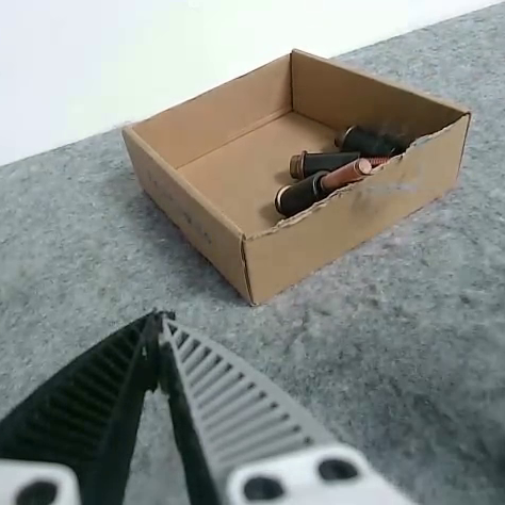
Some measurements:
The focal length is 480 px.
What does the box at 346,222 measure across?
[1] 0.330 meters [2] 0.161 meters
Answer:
2
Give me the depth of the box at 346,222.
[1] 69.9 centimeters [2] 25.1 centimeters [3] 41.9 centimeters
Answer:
2
